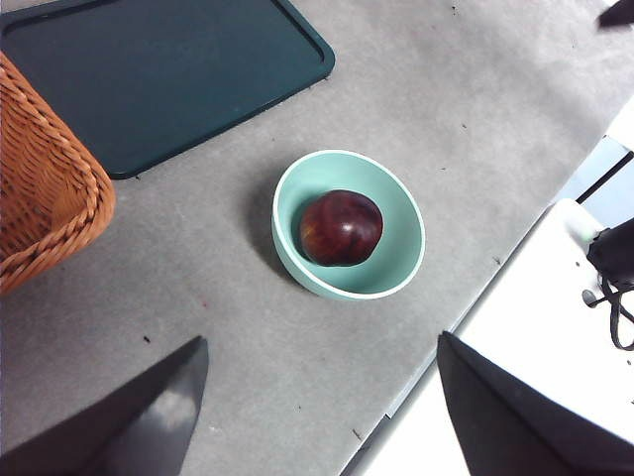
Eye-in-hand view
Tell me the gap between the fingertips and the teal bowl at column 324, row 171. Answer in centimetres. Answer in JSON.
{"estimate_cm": 25.9}
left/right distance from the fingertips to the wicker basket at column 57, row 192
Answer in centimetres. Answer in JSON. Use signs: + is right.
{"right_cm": -16.5}
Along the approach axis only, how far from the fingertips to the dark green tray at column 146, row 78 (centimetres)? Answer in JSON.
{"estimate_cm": 29.0}
